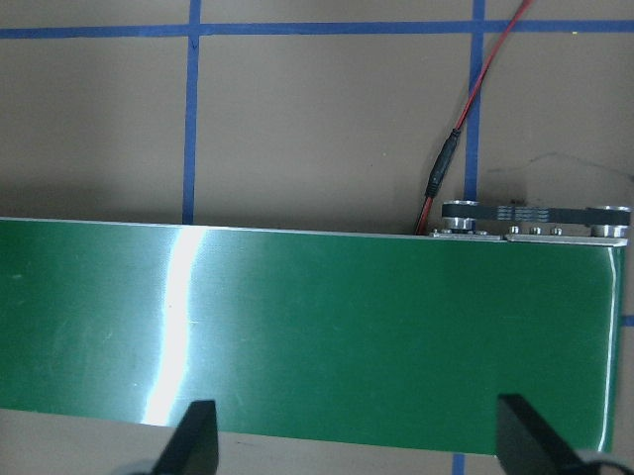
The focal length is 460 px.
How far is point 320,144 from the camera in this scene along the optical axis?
1.282 feet

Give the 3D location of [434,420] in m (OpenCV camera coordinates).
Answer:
(0.081, 0.131, 0.326)

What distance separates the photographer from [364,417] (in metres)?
0.33

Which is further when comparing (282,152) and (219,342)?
(282,152)

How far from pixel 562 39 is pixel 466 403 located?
0.30 m

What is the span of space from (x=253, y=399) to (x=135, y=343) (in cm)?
10.0

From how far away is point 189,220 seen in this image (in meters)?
0.40

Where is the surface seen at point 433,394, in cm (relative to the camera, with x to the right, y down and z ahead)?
(8.0, 11.2, 32.6)

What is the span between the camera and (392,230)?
0.39m

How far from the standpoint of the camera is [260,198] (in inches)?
15.65

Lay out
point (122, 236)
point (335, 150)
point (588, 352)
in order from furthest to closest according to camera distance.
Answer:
point (335, 150), point (122, 236), point (588, 352)

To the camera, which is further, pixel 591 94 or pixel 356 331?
pixel 591 94

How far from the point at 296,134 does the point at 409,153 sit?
0.319 ft

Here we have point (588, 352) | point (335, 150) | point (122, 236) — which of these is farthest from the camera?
point (335, 150)

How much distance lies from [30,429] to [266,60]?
1.325 feet

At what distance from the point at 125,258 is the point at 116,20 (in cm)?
21.9

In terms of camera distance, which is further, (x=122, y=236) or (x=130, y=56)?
(x=130, y=56)

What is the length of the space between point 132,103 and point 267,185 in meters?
0.14

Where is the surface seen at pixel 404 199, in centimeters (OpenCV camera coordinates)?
(7.0, -3.2, 38.6)

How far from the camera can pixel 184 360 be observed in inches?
13.60

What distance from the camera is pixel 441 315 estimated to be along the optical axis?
324 millimetres

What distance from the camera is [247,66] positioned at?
1.294 ft

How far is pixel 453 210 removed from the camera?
0.34m
